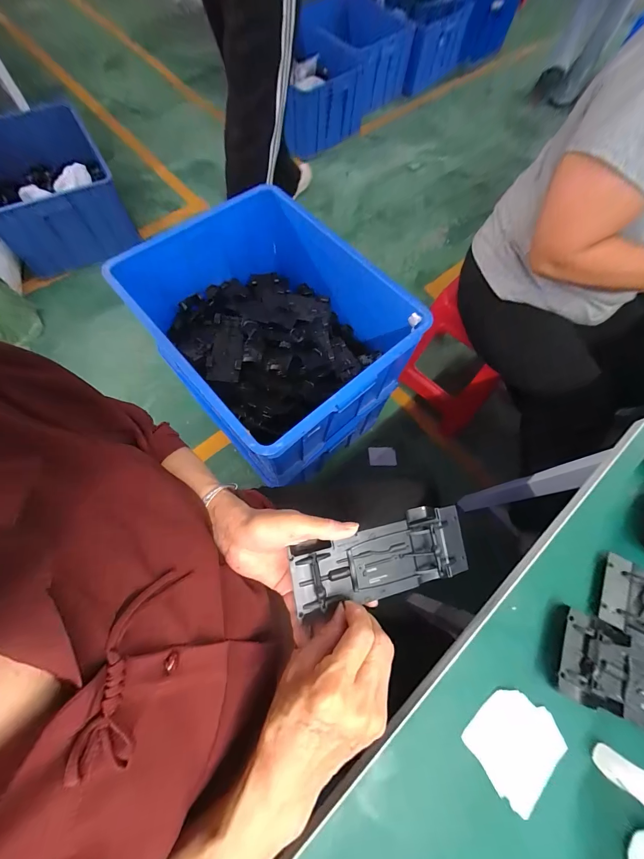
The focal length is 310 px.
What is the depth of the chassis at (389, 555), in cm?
32.1
